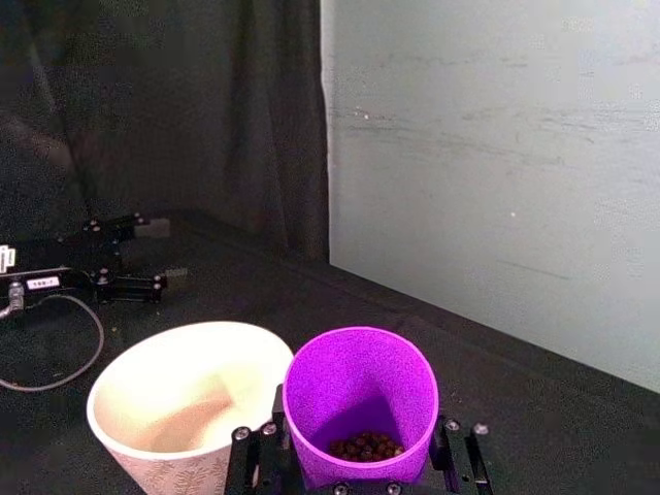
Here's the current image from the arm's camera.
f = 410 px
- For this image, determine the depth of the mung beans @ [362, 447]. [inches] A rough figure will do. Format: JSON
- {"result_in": 7}
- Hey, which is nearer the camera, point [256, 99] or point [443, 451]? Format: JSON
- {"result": "point [443, 451]"}
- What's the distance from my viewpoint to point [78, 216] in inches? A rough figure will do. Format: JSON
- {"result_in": 30}
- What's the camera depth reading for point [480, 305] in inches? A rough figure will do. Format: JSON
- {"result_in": 31}
